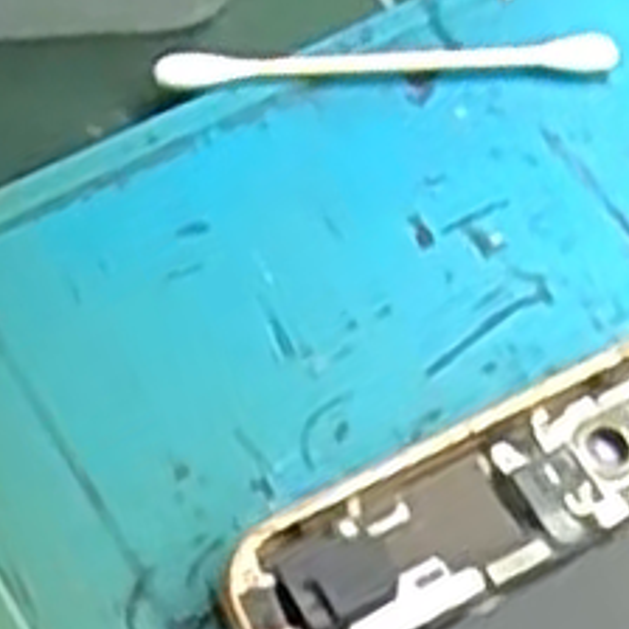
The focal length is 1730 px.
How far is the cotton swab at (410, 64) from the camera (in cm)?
26.7
